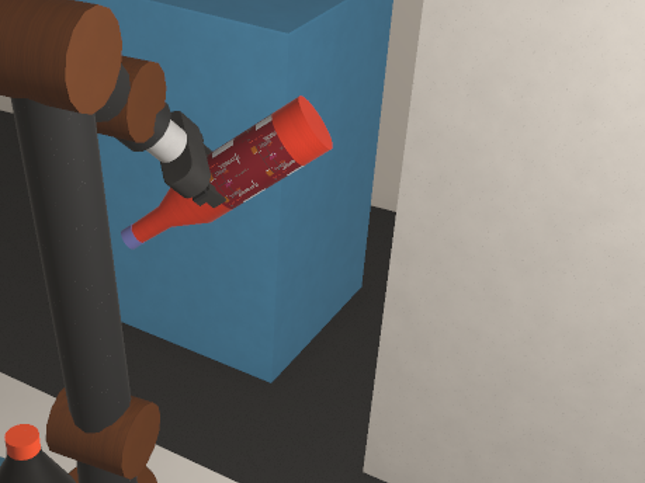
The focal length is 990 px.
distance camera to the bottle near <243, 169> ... 122.3 centimetres.
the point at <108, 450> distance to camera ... 107.3 centimetres.
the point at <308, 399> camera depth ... 267.3 centimetres.
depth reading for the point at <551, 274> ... 195.3 centimetres.
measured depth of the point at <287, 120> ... 120.5 centimetres.
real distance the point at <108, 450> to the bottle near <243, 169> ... 37.9 centimetres.
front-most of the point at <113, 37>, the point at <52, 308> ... The point at <113, 37>.
